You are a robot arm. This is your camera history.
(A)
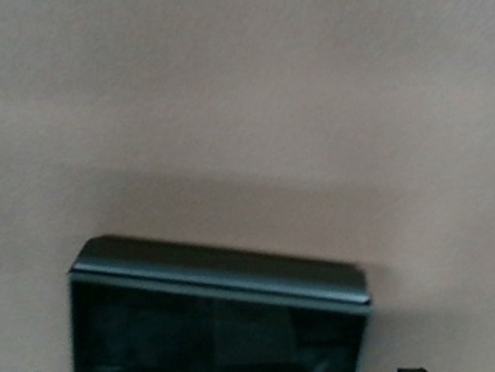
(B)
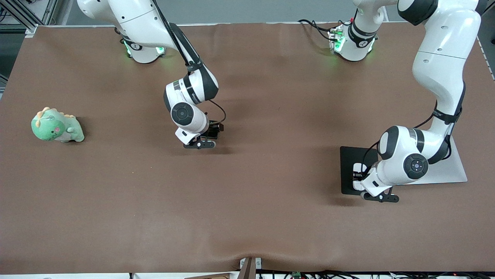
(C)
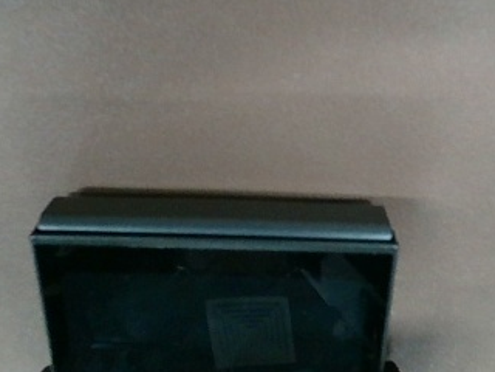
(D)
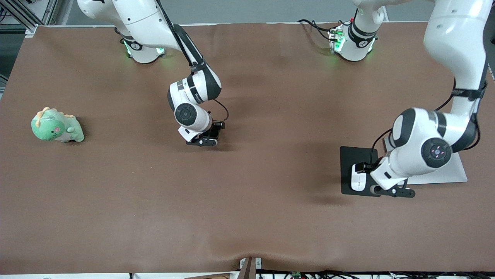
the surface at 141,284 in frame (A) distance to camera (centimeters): 14
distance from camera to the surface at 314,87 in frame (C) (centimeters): 12
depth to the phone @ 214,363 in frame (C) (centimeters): 13
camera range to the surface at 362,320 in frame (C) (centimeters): 12
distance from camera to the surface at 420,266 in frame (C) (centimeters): 14
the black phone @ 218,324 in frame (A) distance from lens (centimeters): 14
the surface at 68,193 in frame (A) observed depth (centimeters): 15
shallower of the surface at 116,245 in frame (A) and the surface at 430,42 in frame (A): surface at 430,42 in frame (A)
